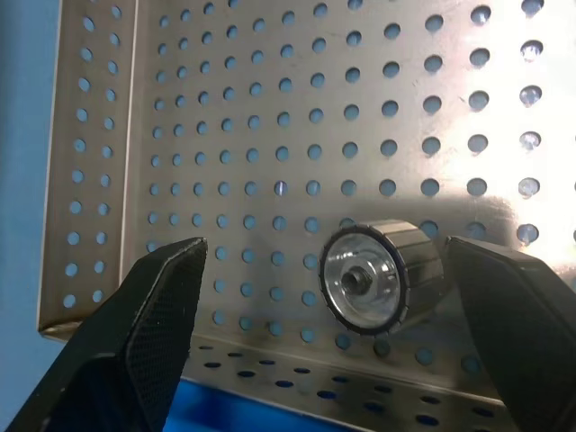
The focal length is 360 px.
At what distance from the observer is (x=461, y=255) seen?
0.10 metres

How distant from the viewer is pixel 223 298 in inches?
6.37

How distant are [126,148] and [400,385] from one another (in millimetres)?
176

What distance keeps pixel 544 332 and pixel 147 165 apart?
18.0cm

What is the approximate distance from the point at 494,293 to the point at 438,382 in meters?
0.06

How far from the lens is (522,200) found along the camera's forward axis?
11.2 cm

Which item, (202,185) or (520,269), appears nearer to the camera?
(520,269)

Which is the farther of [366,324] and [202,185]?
[202,185]

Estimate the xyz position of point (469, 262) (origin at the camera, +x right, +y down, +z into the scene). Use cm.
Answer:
(4.7, 1.1, 9.0)

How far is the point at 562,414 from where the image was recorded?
61 mm

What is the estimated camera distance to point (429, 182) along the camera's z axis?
4.91 inches

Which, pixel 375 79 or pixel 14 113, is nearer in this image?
pixel 375 79

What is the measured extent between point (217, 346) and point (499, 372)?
0.11 metres

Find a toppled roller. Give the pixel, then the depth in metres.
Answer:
(382, 274), 0.102 metres

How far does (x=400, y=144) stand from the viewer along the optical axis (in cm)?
13.0

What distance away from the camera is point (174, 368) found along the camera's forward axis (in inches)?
3.06

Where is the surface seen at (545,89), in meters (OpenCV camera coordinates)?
(0.082, -0.042, 0.111)

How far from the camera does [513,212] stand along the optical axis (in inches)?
4.44
